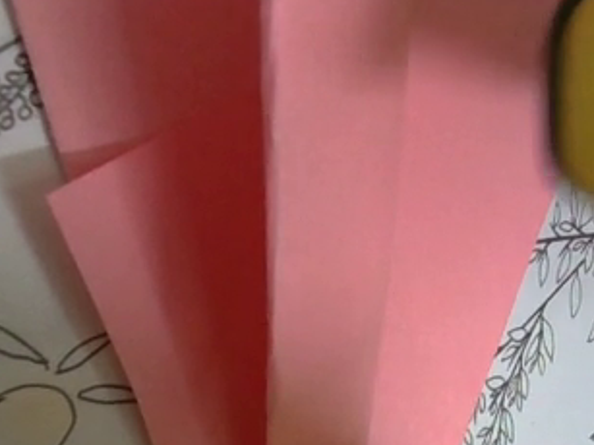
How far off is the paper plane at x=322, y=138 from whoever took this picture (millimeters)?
It's 85 mm away.
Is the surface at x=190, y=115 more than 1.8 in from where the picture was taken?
yes
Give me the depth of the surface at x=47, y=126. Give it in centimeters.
It's roughly 6.9 cm from the lens.
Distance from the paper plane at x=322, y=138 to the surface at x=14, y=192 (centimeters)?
Best guess: 3.3 cm.
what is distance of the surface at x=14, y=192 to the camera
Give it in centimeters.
Depth: 6.7 cm.
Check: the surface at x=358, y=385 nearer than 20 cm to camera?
yes
